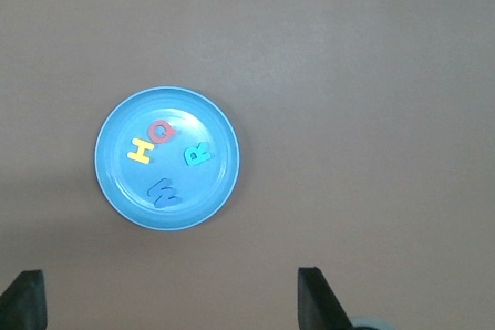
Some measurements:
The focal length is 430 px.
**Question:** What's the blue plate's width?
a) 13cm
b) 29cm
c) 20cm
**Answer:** c

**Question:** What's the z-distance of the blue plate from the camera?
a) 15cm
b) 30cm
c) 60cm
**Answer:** c

